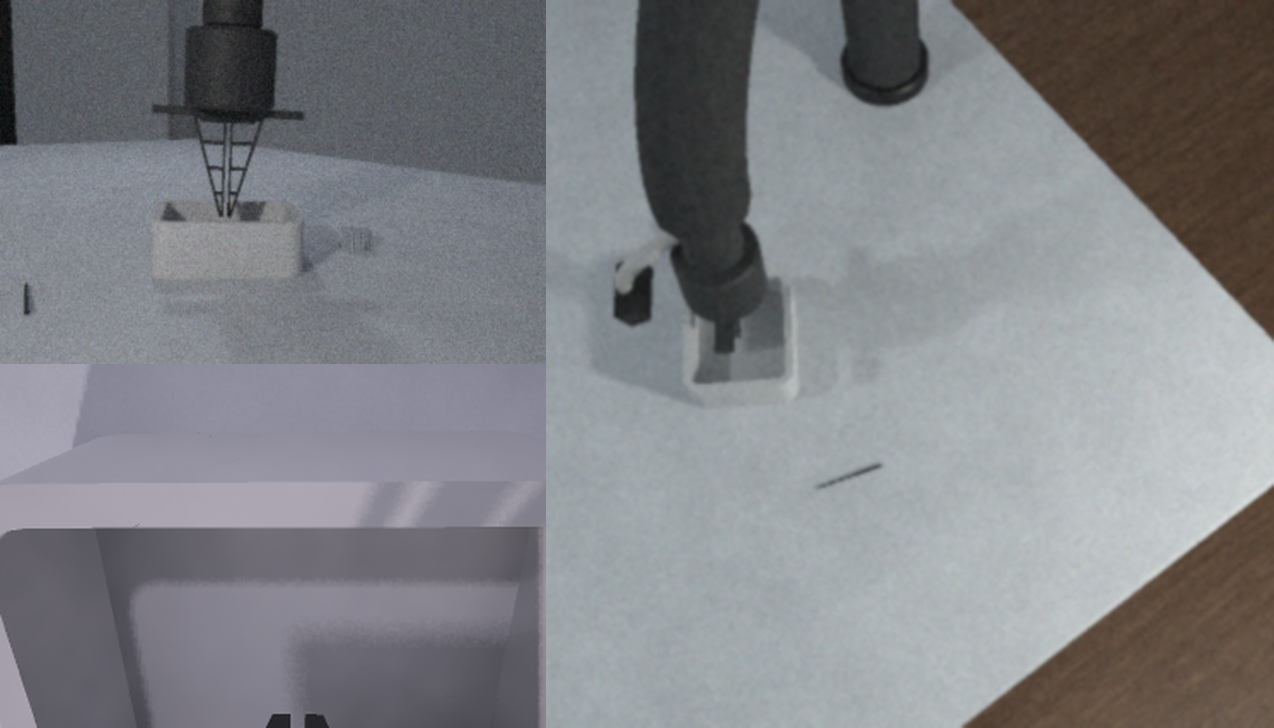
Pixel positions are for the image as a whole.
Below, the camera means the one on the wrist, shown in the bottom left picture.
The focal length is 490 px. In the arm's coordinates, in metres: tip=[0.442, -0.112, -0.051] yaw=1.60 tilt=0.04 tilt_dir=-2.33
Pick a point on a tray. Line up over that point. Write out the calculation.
Tray: at (345, 625)
Spot straight below the gripper: (302, 629)
Gap right in the image ≈ 0.011 m
Gap up in the image ≈ 0.002 m
Image right, in the arm's axes = (cos(yaw), sin(yaw)) = (cos(1.60), sin(1.60)) = (-0.029, 1.000)
Image up, in the arm's axes = (-sin(yaw), cos(yaw)) = (-1.000, -0.029)
Move = gap right × image right + gap up × image up = 0.011 × (-0.029, 1.000) + 0.002 × (-1.000, -0.029) = (-0.002, 0.011) m
Goal = tip + move = (0.442, -0.112) + (-0.002, 0.011) = (0.440, -0.101) m
Distance to move = √((-0.002)² + 0.011²) = 0.011 m
Already lined up (within 0.02 m)? 0.011 < 0.02, so yes
